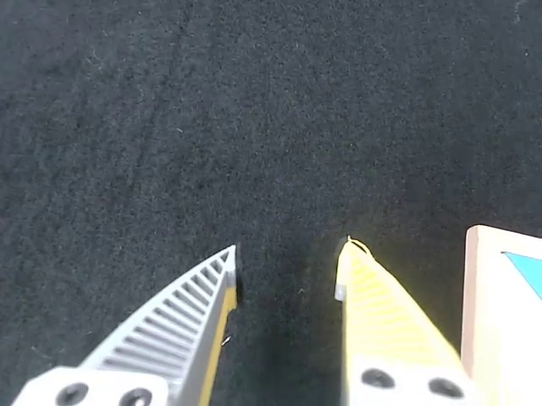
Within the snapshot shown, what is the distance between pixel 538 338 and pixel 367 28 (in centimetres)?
16.1

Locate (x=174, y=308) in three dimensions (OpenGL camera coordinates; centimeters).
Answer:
(-2.3, -2.8, -9.9)

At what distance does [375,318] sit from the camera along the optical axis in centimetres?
9.5

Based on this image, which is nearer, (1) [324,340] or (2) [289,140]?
(1) [324,340]

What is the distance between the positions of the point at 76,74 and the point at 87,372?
0.154 metres

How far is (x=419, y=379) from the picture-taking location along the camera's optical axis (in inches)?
2.91

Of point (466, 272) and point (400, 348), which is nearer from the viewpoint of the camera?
point (400, 348)

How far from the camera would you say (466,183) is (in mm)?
180

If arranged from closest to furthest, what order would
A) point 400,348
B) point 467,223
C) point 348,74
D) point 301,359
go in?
1. point 400,348
2. point 301,359
3. point 467,223
4. point 348,74

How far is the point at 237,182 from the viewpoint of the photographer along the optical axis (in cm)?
17.4

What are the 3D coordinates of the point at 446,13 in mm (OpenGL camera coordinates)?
(100, 100, -209)

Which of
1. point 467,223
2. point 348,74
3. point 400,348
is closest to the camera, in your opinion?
point 400,348

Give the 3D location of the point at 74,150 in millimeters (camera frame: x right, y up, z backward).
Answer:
(-84, 21, -173)

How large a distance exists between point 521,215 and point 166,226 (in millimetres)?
160

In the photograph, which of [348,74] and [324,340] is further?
[348,74]

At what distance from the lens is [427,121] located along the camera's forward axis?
189 millimetres

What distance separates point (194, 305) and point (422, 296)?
0.106 m

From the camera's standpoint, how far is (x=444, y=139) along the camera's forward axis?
7.34 inches

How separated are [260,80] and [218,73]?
0.82 inches

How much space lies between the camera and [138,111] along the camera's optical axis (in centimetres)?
18.1

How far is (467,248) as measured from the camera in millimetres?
168

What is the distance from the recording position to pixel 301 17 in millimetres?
204
